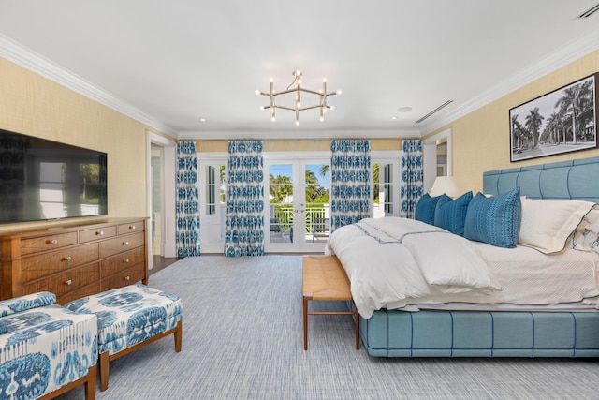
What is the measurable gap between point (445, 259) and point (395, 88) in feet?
7.73

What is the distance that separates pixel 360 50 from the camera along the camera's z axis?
2.43 meters

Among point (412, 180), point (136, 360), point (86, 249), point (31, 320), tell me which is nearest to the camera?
point (31, 320)

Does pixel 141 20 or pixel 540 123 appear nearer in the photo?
pixel 141 20

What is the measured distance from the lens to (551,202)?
2.13 m

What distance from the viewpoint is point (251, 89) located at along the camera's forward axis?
3.28 m

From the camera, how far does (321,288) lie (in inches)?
85.7

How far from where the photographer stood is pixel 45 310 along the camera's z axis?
5.46 feet

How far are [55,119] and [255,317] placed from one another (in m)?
2.88

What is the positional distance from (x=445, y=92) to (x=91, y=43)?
12.8 ft

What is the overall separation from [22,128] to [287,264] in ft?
11.9

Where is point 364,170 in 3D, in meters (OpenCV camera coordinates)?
(1.31, -0.60, 5.36)

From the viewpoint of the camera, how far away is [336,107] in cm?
396

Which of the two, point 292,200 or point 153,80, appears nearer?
point 153,80

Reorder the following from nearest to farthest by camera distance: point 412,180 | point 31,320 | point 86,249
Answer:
1. point 31,320
2. point 86,249
3. point 412,180

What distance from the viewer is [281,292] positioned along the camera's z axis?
10.8ft

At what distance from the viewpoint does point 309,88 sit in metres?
3.26

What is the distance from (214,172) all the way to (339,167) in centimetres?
263

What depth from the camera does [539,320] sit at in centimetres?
187

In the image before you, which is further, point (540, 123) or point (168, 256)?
point (168, 256)

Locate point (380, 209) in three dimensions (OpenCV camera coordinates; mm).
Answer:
(1691, 195, 5570)

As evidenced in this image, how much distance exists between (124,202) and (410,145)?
200 inches

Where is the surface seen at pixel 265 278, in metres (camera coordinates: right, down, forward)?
(-0.49, 1.13, 3.85)
